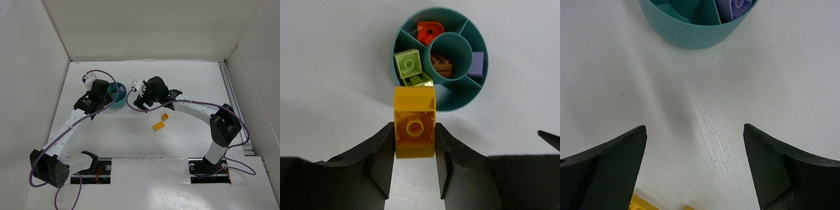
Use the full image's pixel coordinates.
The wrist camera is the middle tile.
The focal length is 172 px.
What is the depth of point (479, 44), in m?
0.267
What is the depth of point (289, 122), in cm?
27.6
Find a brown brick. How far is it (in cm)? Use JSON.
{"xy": [441, 65], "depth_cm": 25.0}
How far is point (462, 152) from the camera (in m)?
0.081
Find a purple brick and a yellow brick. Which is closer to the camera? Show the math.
Purple brick: at (478, 64), depth ≈ 24.5 cm
Yellow brick: at (414, 127), depth ≈ 14.0 cm
Compare the depths: 14.0 < 24.5
Answer: yellow brick
